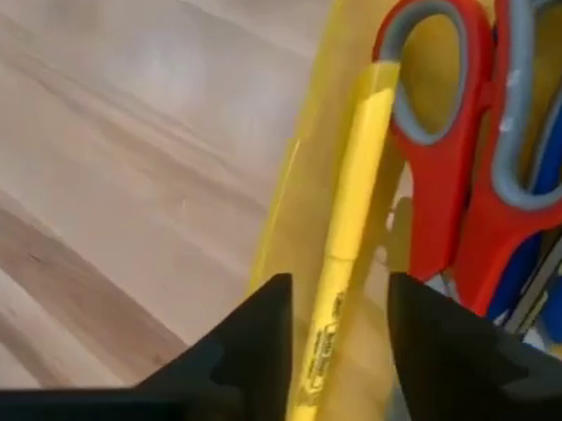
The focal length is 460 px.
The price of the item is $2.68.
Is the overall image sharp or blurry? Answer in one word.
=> Blurry
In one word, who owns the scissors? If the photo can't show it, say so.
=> Unknown
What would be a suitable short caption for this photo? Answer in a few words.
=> Gripper reaching into a stationery container
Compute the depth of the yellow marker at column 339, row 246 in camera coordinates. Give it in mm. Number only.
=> 155
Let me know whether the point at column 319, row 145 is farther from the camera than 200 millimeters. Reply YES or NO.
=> NO
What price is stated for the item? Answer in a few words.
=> It is $2.68
